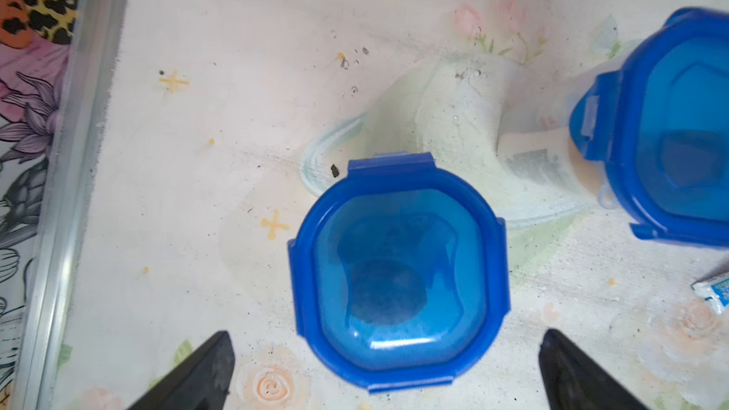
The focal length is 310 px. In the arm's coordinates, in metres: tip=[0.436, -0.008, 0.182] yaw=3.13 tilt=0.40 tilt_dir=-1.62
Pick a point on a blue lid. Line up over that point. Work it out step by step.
Blue lid: pixel (398, 255)
Where the gripper would land: (389, 307)
Gap right in the picture ≈ 0.003 m
Gap up in the picture ≈ 0.019 m
Picture right, in the arm's axes = (cos(yaw), sin(yaw)) = (cos(3.13), sin(3.13)) = (-1.000, 0.012)
Picture up, in the arm's axes = (-sin(yaw), cos(yaw)) = (-0.012, -1.000)
Move = gap right * picture right + gap up * picture up = 0.003 * (-1.000, 0.012) + 0.019 * (-0.012, -1.000) = (-0.003, -0.019) m
New position = tip + move = (0.436, -0.008) + (-0.003, -0.019) = (0.433, -0.027) m
Distance to move = sqrt((-0.003)^2 + (-0.019)^2) = 0.019 m
Lined up already (within 0.02 m)? 0.019 < 0.02, so yes
